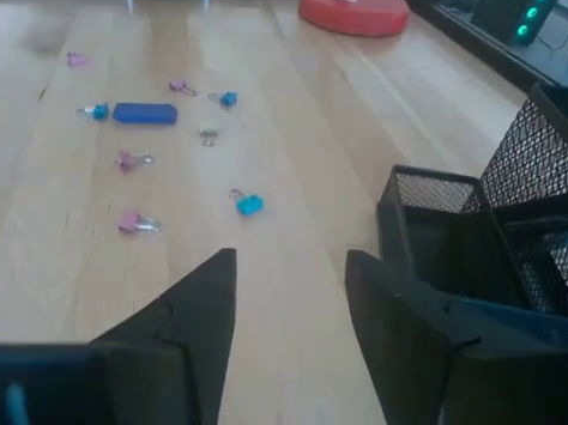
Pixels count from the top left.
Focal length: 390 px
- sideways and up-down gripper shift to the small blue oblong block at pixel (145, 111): 10 centimeters left, 2 centimeters up.
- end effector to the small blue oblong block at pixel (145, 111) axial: 23 centimeters.
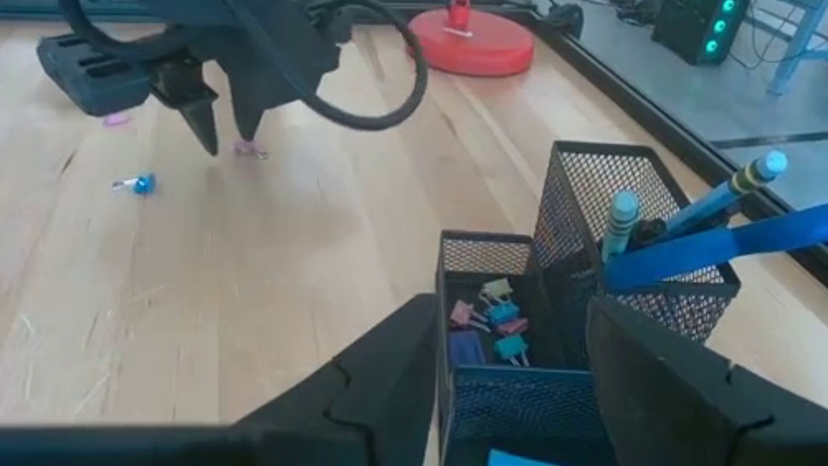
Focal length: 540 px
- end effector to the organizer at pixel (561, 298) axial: 16 centimeters.
